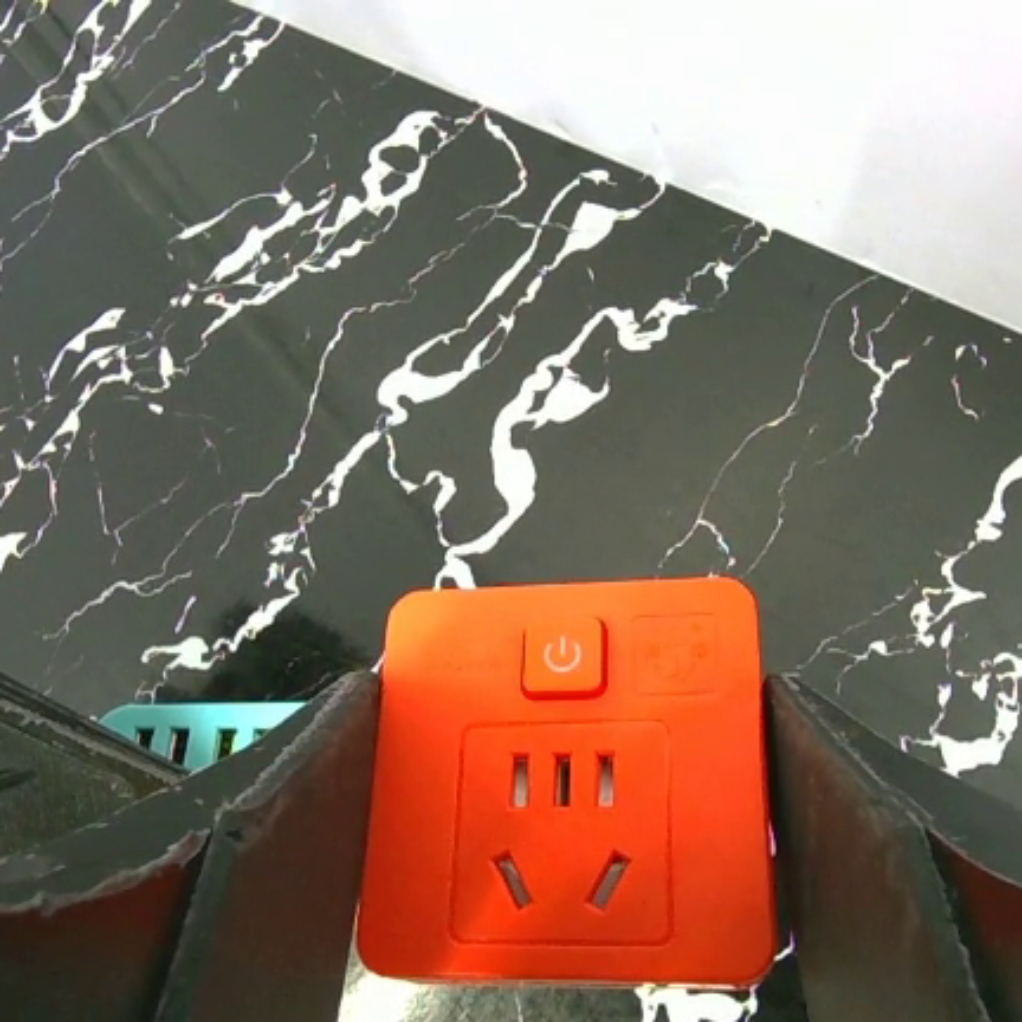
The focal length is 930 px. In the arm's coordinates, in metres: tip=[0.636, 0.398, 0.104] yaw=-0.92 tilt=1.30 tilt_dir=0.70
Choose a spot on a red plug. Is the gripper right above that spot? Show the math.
Red plug: pixel (566, 805)
Where the gripper would land: (568, 698)
Offset right in the image ≈ 0.001 m
Offset up in the image ≈ -0.018 m
Image right, in the arm's axes = (cos(yaw), sin(yaw)) = (cos(-0.92), sin(-0.92)) = (0.606, -0.796)
Image up, in the arm's axes = (-sin(yaw), cos(yaw)) = (0.796, 0.606)
Move = offset right × image right + offset up × image up = 0.001 × (0.606, -0.796) + (-0.018) × (0.796, 0.606) = (-0.014, -0.012) m
New position = tip + move = (0.636, 0.398) + (-0.014, -0.012) = (0.622, 0.386) m
Distance to move = √((-0.014)² + (-0.012)²) = 0.018 m
Lined up (within 0.02 m)? 0.018 < 0.02, so yes
